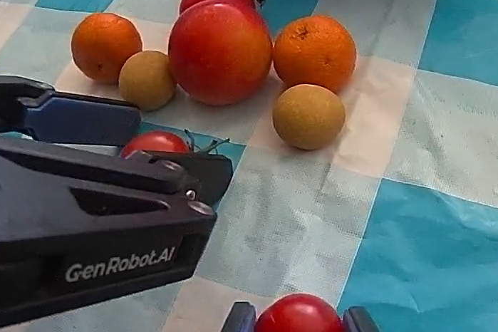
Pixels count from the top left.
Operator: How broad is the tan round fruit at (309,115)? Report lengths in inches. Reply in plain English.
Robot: Around 1.0 in, I'd say.
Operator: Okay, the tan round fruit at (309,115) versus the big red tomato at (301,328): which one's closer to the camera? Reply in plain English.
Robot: The big red tomato is in front.
